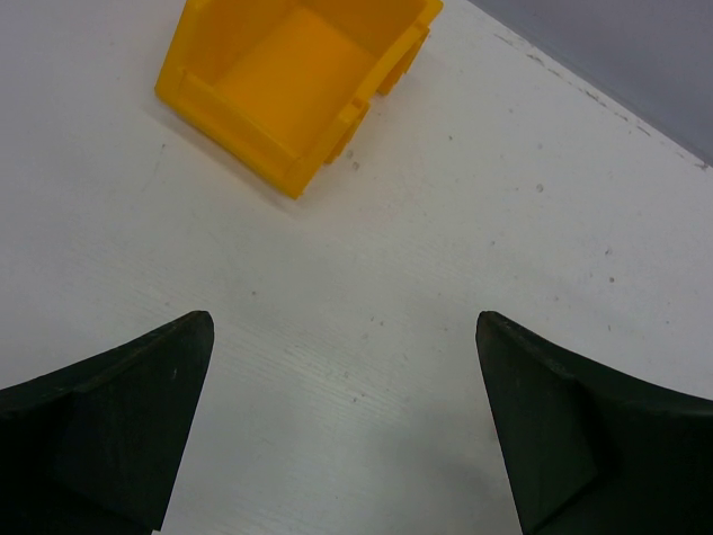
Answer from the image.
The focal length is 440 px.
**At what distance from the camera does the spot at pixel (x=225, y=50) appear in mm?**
321 millimeters

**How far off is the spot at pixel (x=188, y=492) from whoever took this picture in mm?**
262 millimeters

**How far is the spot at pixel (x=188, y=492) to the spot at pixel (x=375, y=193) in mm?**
246 millimeters

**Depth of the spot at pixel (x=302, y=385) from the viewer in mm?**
298 millimeters

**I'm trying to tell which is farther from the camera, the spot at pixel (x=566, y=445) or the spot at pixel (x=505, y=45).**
the spot at pixel (x=505, y=45)

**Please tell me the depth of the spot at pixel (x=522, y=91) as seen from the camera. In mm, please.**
437 millimeters

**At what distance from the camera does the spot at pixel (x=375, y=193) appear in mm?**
357 millimeters

